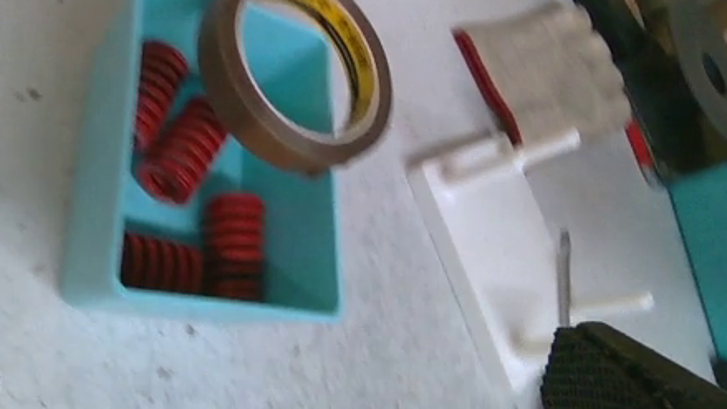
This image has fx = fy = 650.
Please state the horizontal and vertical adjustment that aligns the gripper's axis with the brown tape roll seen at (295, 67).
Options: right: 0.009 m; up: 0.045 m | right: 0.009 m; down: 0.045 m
right: 0.009 m; down: 0.045 m
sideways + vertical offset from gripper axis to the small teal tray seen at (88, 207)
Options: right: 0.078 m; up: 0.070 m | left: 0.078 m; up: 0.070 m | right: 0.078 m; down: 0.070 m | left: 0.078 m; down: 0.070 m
left: 0.078 m; down: 0.070 m
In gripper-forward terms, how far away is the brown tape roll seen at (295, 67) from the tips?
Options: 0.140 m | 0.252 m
0.252 m
